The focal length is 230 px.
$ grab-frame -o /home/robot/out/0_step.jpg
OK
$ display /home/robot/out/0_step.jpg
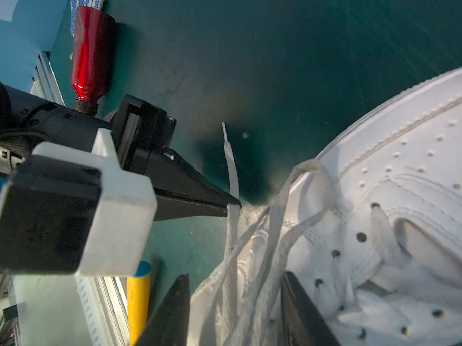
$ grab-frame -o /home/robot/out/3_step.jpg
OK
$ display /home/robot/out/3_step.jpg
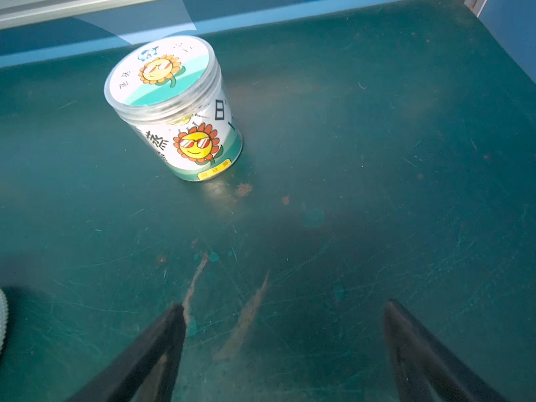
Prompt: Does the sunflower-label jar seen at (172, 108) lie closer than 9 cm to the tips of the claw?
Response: No

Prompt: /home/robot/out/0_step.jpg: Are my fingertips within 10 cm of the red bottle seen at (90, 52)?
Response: No

